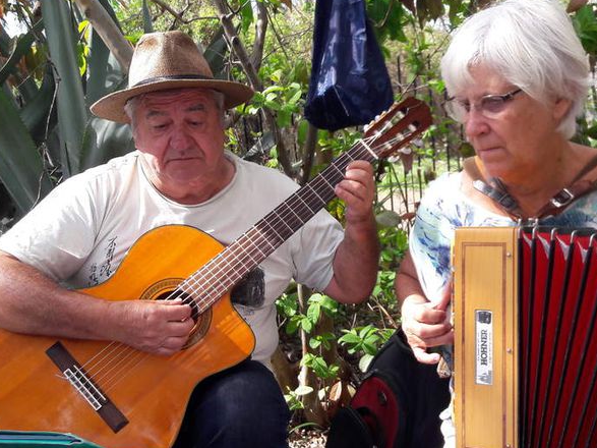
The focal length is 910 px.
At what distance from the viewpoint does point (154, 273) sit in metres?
2.52

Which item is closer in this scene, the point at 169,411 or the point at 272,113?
the point at 169,411

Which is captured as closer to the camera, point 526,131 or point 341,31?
point 526,131

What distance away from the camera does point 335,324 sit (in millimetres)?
3923

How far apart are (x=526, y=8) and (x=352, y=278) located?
0.90 meters

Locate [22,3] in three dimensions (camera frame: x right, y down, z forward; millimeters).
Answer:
(-1351, -1083, 4628)

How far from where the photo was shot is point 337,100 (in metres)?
2.67

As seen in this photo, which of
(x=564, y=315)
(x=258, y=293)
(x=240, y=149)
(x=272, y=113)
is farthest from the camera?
(x=240, y=149)

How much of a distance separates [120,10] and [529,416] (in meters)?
6.22

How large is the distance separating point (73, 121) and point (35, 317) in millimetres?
1264

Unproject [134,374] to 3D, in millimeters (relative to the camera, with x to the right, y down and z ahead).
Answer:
(-430, 396, 2430)

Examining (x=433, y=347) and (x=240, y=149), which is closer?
(x=433, y=347)

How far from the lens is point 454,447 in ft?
7.07

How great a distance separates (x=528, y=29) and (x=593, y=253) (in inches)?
23.9

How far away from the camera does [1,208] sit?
12.7ft

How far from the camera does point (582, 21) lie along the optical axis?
3083 mm

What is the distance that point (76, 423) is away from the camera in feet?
7.82

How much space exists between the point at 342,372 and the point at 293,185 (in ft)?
3.42

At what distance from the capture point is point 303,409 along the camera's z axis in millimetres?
3604

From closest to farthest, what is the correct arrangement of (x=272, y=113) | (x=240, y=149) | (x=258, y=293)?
(x=258, y=293)
(x=272, y=113)
(x=240, y=149)

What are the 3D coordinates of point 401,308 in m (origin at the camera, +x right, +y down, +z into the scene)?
(0.27, 0.22, 2.40)

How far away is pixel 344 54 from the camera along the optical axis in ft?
8.78

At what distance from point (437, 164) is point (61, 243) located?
4.75m
